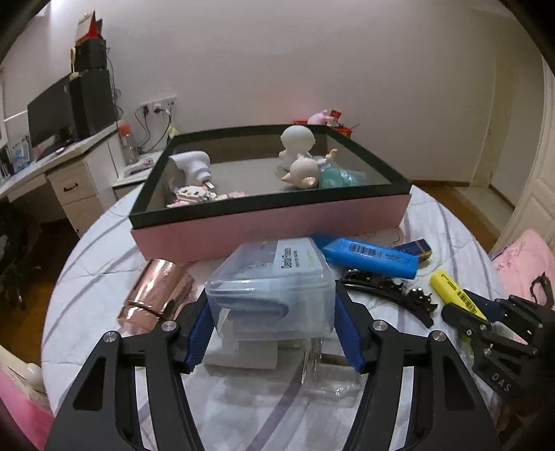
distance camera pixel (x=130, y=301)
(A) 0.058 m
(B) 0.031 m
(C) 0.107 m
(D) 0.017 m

(C) 0.107 m

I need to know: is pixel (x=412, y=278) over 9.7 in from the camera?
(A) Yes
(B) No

(B) No

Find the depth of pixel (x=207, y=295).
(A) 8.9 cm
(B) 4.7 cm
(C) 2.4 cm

(A) 8.9 cm

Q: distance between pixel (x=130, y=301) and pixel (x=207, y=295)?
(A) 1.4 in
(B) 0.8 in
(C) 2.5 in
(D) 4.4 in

(C) 2.5 in

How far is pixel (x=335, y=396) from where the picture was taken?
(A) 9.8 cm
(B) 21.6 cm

(A) 9.8 cm

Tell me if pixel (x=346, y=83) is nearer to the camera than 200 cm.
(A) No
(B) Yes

(B) Yes

